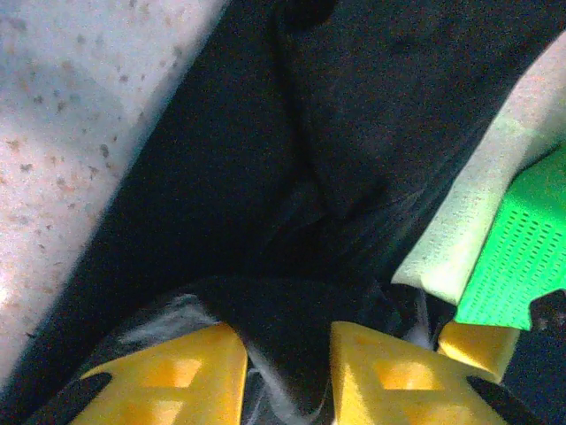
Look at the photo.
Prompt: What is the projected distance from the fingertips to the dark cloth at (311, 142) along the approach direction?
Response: 3.4 in

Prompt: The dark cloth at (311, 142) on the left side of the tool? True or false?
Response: false

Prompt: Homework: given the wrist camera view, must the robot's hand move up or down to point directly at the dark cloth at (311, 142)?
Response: up

